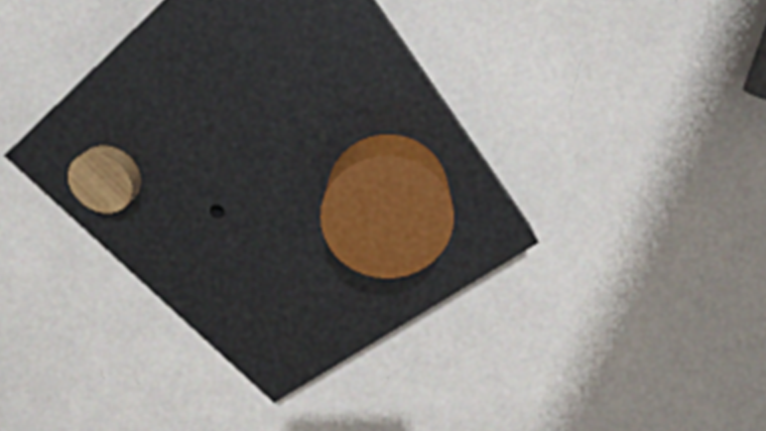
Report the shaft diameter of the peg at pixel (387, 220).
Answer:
4.7 centimeters
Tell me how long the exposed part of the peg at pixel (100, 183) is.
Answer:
0.9 centimeters
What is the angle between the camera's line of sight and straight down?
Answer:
24 deg
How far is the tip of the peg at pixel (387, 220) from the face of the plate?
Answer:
2.5 centimeters
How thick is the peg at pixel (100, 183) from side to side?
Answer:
2.3 centimeters
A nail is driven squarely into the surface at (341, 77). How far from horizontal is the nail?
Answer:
90 deg
